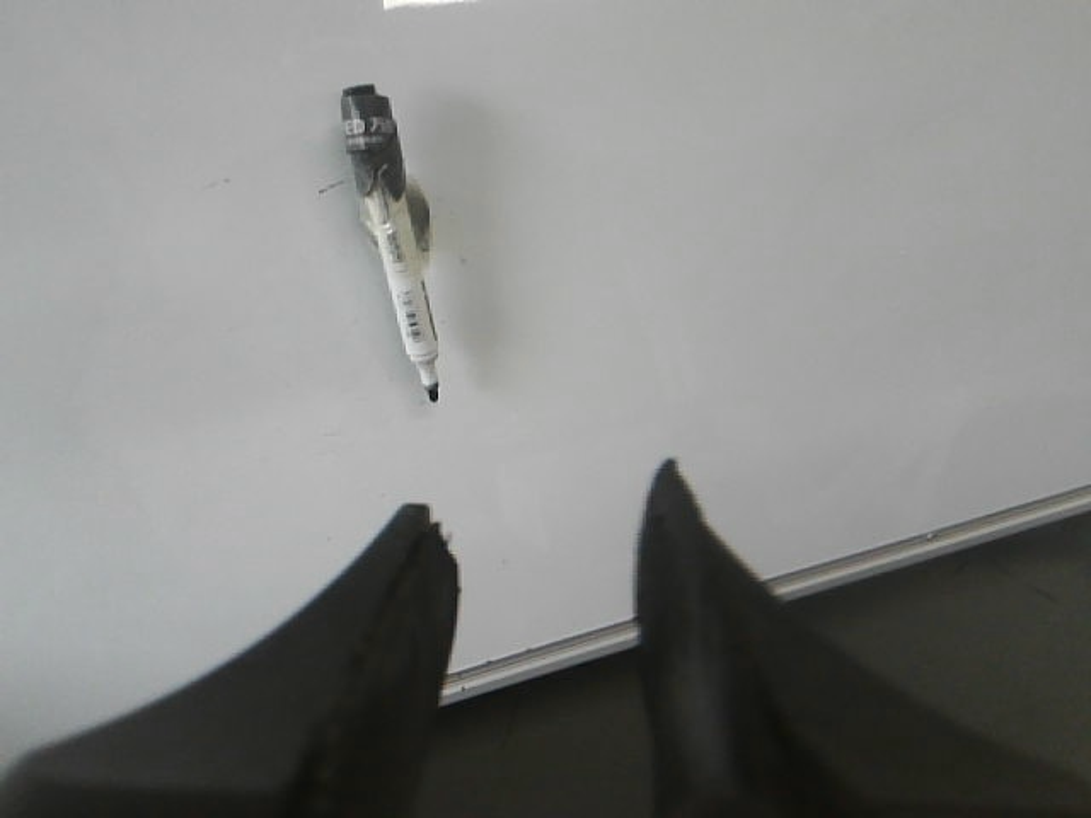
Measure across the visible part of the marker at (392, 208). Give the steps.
Real size ≈ 11.2 cm
Opposite edges: (351, 87), (438, 344)
Apparent size = √((438 - 351)² + (344 - 87)²) = 271 px
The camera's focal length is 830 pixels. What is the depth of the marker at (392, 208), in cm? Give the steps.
Distance = focal length · real size / apparent size = 830 · 11.2 / 271 = 34.3 cm
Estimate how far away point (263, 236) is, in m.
0.36
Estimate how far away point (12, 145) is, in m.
0.33
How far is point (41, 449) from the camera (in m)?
0.37
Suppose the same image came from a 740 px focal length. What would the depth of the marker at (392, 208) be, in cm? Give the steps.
Distance = focal length · real size / apparent size = 740 · 11.2 / 271 = 30.6 cm
